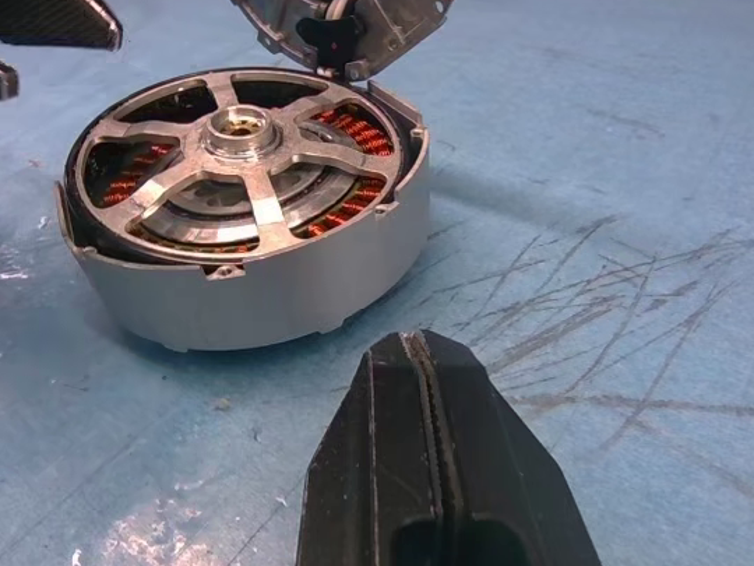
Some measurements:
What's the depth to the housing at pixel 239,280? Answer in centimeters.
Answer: The depth is 11.6 cm.
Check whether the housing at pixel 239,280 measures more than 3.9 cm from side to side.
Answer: Yes
